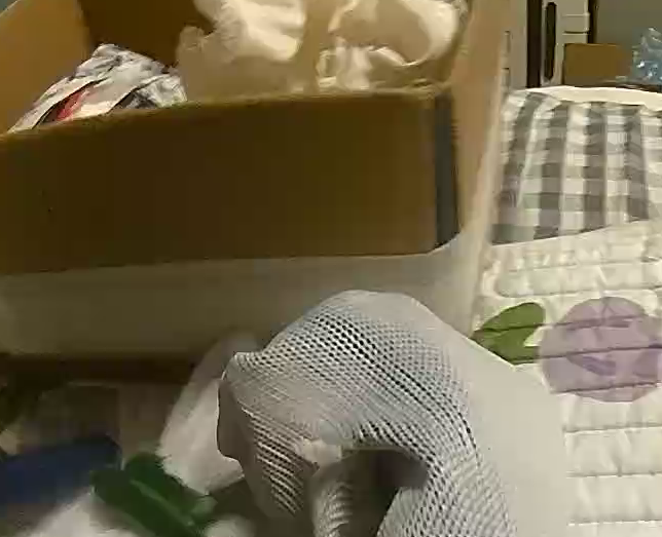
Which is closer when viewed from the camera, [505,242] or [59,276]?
[59,276]

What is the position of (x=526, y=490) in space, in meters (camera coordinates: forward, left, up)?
(0.081, -0.027, -0.031)

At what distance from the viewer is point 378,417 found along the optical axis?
0.281 ft

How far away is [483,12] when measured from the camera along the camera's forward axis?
0.157 meters

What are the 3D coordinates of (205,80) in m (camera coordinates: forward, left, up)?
(0.180, 0.038, 0.056)

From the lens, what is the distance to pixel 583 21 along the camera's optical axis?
1.438 metres

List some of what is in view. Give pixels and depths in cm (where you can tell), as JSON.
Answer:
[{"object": "brown cardboard box", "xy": [206, 183], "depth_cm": 14.3}, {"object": "pale grey mesh sock", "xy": [442, 511]}]

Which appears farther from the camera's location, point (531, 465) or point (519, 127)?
point (519, 127)

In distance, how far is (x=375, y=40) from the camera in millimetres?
170

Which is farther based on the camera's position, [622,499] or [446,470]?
[622,499]

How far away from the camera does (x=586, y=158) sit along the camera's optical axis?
0.864 feet

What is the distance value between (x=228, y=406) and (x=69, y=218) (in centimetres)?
8.5

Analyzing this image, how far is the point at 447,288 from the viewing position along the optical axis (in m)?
0.158

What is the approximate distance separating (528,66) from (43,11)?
1.472m

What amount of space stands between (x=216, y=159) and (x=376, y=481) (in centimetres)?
8.2

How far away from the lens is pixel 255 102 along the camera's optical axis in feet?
0.415

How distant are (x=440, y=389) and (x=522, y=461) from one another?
1.6cm

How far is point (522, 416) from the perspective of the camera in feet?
0.292
